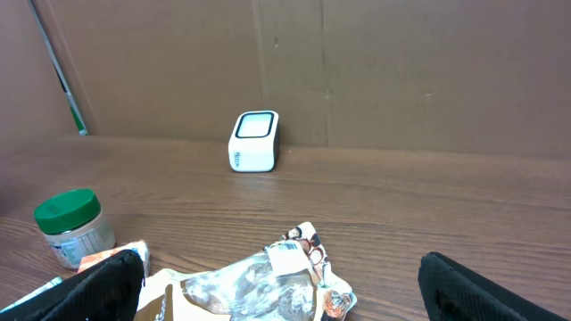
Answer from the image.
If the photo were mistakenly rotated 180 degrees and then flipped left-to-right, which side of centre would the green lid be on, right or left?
Left
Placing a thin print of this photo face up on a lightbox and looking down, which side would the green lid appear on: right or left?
Left
